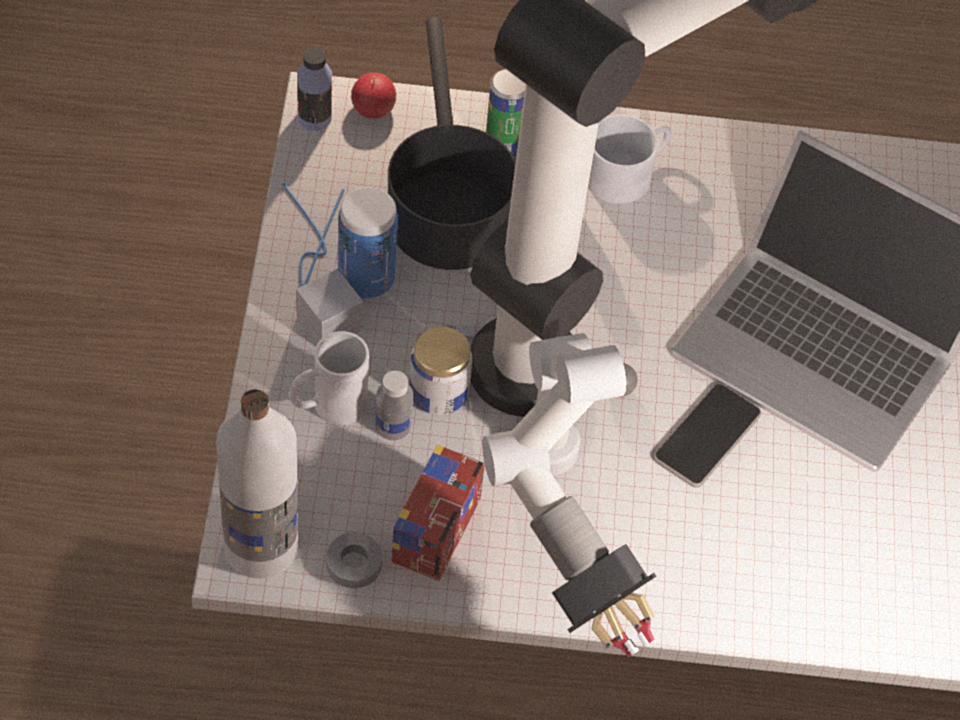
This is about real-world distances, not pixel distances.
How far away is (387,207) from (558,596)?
0.582m

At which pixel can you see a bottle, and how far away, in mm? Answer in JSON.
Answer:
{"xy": [394, 406], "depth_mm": 2653}

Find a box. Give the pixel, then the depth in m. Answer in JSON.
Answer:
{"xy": [437, 512], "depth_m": 2.559}

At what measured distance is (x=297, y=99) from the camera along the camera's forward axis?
9.718 feet

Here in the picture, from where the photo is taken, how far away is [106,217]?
12.187 feet

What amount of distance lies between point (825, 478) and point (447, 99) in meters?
0.702

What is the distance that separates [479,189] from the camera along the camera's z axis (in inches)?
115.77

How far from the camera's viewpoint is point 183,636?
327.6 centimetres

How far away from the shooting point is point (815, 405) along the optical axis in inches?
108.81

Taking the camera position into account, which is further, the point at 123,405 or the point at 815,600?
the point at 123,405

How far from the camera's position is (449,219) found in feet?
9.542

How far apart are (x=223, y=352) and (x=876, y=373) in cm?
120.3

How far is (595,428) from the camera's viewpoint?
2.739 m

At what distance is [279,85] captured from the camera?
3.906 meters

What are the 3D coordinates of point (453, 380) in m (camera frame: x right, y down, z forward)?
(-0.032, 0.025, 2.674)

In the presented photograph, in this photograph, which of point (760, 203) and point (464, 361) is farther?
point (760, 203)

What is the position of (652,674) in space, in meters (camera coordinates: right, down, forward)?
(0.257, 0.469, 3.286)

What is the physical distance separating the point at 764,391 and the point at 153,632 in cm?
104.9

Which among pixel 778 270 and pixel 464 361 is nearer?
pixel 464 361
